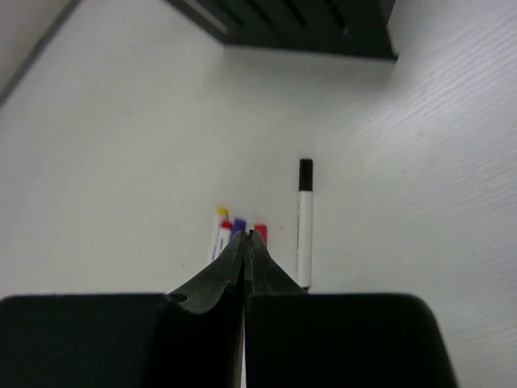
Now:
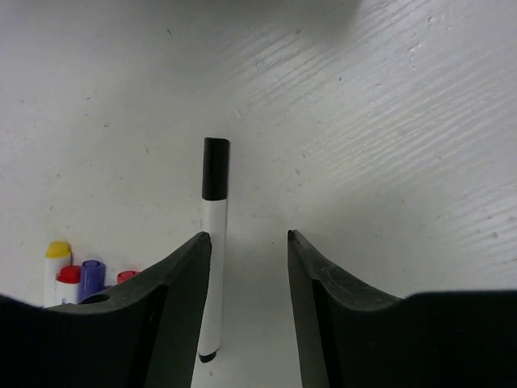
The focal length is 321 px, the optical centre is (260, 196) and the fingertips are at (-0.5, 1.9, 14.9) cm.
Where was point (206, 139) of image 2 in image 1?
[300, 160]
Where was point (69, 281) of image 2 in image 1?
[226, 228]
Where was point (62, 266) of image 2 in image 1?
[223, 220]
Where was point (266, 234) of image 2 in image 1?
[335, 208]
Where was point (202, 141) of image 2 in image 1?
[299, 160]
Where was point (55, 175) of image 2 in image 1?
[224, 173]
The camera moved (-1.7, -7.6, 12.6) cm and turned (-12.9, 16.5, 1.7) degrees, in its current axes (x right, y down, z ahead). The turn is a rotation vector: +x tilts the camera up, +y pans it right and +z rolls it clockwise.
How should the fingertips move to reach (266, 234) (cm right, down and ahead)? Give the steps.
Same point in image 1: (335, 208)
Lens distortion: small
Corrected for the turn = (335, 208) rotated by (12.9, -16.5, -1.7) degrees = (241, 134)
Shift in y = 134 − 234 = -100 px
Pixels from centre = 134 − 196 = -62 px
Depth = (focal length × move down − pixels from centre × move ahead) / shift = (321 × (-7.6) − (-62) × 12.6) / (-100) = (-2439.6 − (-781.2)) / (-100) = -1658.4 / (-100) = 16.6 cm
Right of the camera = (x − centre x) × depth / focal length = (266 − 260) × 16.6 / 321 = 0.3 cm
Down from the camera = (y − centre y) × depth / focal length = (234 − 196) × 16.6 / 321 = 2.0 cm
From the fingertips = (right, down, depth) − fingertips = (0.3, 2.0, 16.6) − (-0.5, 1.9, 14.9) = (0.8, 0.1, 1.7) cm
Between the fingers? maybe
